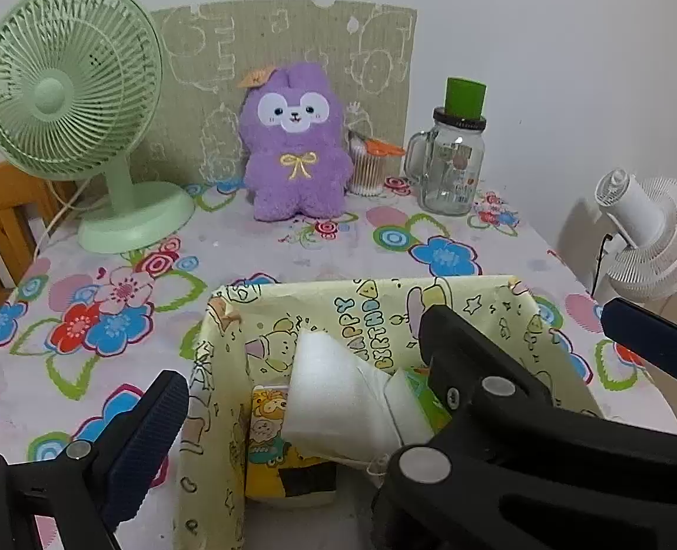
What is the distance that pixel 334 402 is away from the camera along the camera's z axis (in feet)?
0.596

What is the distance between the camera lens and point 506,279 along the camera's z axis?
0.220m

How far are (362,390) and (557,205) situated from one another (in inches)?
28.14

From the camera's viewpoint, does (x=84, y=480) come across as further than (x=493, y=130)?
No

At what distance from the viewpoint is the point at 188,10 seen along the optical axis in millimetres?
371

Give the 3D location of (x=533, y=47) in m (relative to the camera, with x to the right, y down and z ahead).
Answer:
(0.343, -0.393, 0.470)

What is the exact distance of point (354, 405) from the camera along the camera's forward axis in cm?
18.6

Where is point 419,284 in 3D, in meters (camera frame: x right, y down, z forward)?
(0.048, 0.006, 0.212)

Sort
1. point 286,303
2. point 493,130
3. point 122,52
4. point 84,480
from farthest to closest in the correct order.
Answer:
1. point 493,130
2. point 122,52
3. point 286,303
4. point 84,480

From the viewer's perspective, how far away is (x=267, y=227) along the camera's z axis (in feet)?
1.432

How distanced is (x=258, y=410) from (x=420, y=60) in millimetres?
522

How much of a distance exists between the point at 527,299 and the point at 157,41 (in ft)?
1.207

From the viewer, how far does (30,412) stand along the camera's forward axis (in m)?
0.202

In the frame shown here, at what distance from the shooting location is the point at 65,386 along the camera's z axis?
23.0cm

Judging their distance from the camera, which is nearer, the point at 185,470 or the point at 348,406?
the point at 185,470

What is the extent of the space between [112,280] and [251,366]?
225 mm

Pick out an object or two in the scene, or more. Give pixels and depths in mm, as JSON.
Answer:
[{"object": "printed soft pack", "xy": [268, 444], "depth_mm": 191}, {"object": "cotton-swab cup", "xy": [367, 167], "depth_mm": 488}, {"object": "green desk fan", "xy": [75, 110], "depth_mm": 240}, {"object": "yellow cartoon-print box", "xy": [381, 303], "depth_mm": 214}, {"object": "purple plush bunny", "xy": [292, 145], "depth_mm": 413}, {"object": "white tissue pack", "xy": [339, 399], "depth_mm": 184}]

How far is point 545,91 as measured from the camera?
0.525 m
